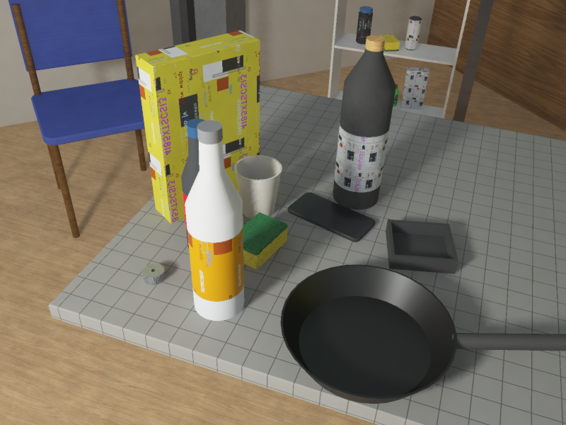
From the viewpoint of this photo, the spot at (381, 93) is 921 mm away.
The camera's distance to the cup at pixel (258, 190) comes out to 975 mm.
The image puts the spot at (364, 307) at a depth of 854 mm.
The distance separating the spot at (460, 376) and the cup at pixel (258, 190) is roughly 439 mm.
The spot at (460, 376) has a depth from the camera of 762 mm.
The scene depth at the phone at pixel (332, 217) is 1025 mm.
